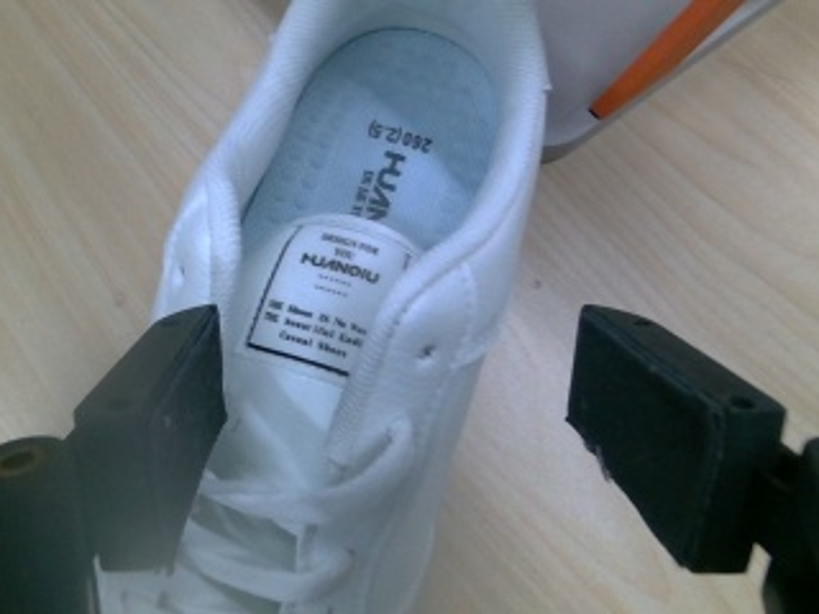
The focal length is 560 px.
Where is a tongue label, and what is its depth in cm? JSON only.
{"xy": [341, 264], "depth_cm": 15.0}
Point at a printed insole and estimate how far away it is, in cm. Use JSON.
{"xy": [382, 154], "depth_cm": 17.4}
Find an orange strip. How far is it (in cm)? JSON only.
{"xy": [641, 78], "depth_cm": 19.6}
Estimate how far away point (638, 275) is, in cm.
21.0
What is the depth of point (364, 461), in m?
0.12
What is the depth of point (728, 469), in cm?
6.6
